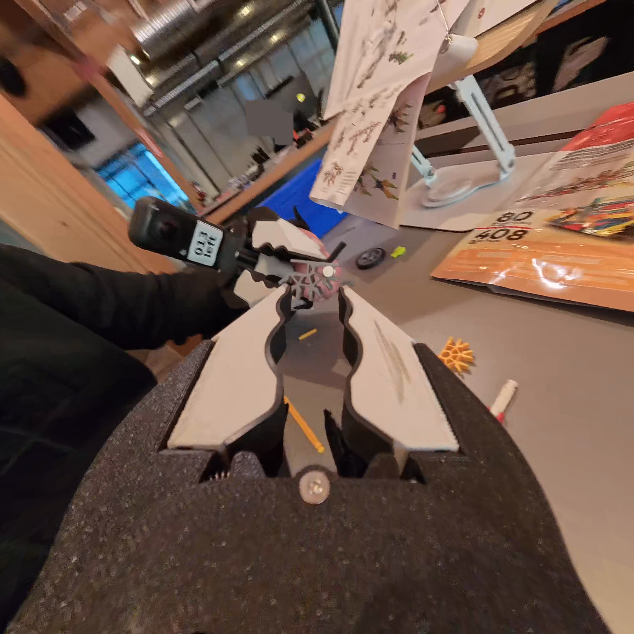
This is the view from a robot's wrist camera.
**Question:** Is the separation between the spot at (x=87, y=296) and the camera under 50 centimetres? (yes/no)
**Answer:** yes

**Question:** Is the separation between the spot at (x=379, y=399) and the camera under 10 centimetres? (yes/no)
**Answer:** yes

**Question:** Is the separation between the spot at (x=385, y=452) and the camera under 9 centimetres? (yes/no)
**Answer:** yes

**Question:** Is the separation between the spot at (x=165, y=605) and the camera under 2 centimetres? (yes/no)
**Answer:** no

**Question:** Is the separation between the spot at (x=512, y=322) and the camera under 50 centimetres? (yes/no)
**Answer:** yes

